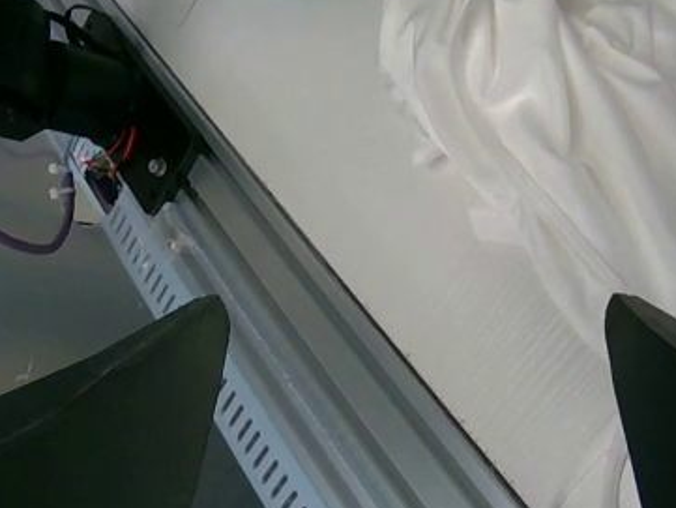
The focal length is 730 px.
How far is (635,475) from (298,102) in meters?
0.361

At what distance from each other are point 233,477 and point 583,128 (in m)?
0.297

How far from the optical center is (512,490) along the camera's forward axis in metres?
0.334

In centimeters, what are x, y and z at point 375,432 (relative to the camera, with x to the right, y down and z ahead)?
(2.0, 9.3, 38.8)

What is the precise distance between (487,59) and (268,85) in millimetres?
191

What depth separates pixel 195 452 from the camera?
138 mm

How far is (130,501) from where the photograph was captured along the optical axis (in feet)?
0.355

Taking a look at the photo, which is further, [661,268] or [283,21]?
[283,21]

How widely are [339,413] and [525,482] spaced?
115 mm

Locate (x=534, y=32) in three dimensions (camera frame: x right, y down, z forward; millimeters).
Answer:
(84, -95, 303)

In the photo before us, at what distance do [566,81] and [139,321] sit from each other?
1.178 feet

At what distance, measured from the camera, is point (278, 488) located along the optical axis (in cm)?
43.0

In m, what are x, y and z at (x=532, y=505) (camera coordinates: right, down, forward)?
(0.088, 0.113, 0.324)

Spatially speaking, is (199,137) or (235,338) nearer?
(235,338)

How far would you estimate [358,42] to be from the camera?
1.395 feet

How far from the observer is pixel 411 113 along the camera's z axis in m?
0.377

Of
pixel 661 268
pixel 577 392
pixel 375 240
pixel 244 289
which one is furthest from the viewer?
pixel 244 289

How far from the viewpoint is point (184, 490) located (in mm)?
131

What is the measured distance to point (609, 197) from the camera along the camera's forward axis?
296mm

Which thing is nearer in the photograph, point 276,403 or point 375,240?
point 375,240

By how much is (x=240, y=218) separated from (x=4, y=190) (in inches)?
13.48

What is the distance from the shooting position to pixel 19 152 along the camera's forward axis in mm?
701

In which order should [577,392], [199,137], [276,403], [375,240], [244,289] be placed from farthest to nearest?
[199,137]
[244,289]
[276,403]
[375,240]
[577,392]
